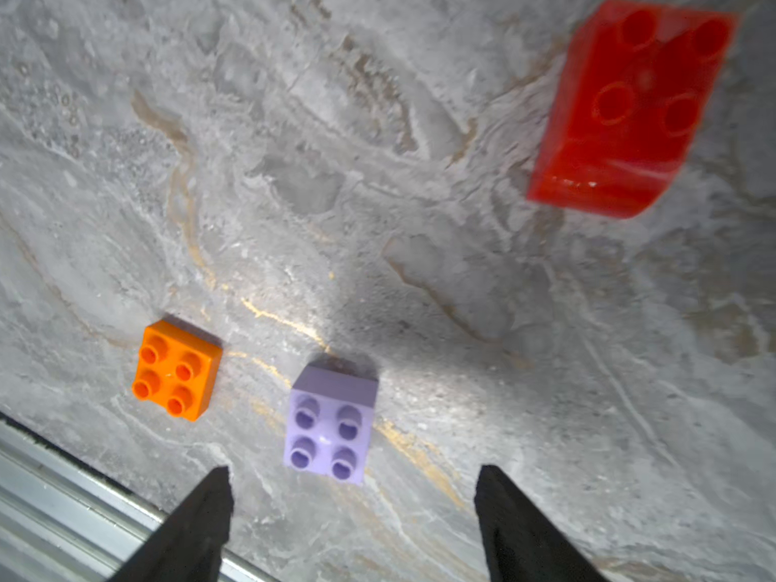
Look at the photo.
In pixel coordinates, is x of the chunky block near (x=177, y=368) minus x of the lilac brick near (x=333, y=399) positive or negative?
negative
Is the lilac brick near (x=333, y=399) the wrong answer to 'which is more to the left in this image, the lilac brick near (x=333, y=399) or the chunky block near (x=177, y=368)?'
yes
